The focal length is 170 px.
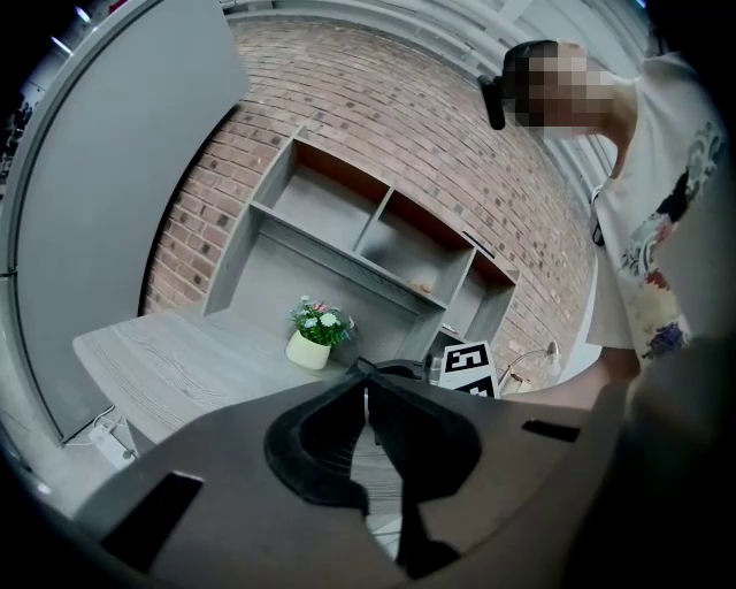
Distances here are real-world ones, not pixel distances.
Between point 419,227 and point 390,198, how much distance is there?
14.9 cm

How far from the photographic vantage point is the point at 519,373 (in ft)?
2.533

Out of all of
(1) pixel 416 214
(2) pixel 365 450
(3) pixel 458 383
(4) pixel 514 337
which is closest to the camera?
(3) pixel 458 383

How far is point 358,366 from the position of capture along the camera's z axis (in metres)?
0.225

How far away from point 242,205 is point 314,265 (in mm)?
344

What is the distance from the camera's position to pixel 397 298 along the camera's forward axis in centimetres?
57.7

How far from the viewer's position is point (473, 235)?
62.5 centimetres

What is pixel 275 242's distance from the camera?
502 mm

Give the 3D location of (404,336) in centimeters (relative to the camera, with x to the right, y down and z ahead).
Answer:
(13.8, 16.3, 61.4)

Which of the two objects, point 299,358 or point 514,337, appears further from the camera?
point 514,337

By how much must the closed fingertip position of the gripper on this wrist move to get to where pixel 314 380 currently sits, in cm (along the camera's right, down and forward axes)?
(-14.3, 17.8, 30.6)

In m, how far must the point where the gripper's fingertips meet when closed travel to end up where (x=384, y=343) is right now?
0.516

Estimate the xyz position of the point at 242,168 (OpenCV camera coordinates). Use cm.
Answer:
(-44.9, -44.6, 46.9)

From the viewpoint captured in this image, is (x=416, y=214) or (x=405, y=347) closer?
(x=416, y=214)

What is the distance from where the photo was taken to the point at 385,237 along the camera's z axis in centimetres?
56.2

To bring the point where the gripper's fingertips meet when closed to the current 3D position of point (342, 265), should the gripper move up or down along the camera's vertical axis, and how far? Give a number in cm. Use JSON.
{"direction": "up", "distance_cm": 13.6}

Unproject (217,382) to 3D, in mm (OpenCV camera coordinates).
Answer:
(-271, 166, 238)

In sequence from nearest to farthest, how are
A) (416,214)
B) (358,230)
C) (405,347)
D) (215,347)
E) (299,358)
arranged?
(215,347) → (299,358) → (416,214) → (358,230) → (405,347)

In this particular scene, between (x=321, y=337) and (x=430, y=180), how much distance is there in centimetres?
67.6

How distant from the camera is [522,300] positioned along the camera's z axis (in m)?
0.710

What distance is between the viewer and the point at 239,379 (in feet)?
0.917

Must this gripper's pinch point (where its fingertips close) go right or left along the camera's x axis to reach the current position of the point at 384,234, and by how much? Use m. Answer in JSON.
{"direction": "right", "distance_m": 0.053}

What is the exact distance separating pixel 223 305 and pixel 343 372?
1.444ft

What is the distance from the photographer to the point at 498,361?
727 mm

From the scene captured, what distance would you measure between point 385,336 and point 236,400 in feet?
1.561

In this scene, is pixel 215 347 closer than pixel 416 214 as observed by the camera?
Yes

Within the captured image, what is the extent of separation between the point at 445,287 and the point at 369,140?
59.7 cm
